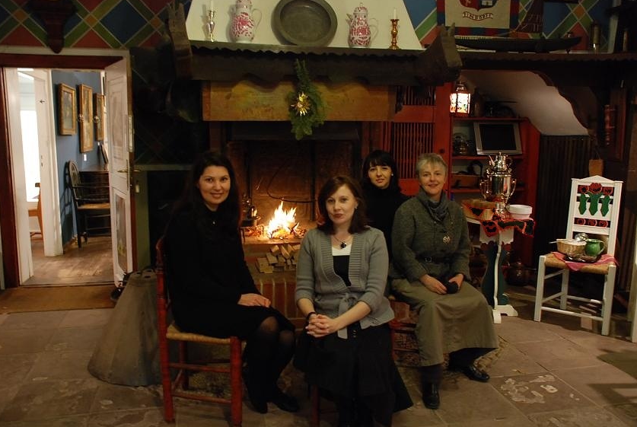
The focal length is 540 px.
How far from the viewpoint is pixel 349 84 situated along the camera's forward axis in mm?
3122

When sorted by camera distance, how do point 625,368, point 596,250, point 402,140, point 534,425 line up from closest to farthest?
1. point 534,425
2. point 625,368
3. point 596,250
4. point 402,140

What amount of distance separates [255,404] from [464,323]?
103 cm

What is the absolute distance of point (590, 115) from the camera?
159 inches

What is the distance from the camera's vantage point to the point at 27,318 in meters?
3.62

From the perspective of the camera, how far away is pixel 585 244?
11.5 ft

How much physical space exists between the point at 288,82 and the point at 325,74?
219 millimetres

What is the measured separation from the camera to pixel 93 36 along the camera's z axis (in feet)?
12.8

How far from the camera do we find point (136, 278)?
275cm

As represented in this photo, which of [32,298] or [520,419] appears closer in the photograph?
[520,419]

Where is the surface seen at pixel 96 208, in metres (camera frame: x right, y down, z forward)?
(-2.43, -0.06, 5.94)

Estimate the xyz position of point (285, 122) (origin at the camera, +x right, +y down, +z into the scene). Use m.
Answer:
(-0.21, -0.57, 3.42)

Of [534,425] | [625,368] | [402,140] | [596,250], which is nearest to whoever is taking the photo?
[534,425]

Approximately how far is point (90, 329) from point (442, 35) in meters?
2.74

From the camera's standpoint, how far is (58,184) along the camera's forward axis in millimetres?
5502

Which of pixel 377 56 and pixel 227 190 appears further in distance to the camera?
pixel 377 56

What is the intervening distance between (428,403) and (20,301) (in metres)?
3.07

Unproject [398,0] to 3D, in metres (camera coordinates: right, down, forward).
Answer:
(0.51, -1.35, 3.46)

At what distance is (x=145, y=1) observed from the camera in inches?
153

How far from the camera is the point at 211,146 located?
3319 millimetres

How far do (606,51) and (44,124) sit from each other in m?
5.00

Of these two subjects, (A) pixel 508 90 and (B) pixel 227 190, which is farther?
(A) pixel 508 90

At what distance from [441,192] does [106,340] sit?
1.85 meters
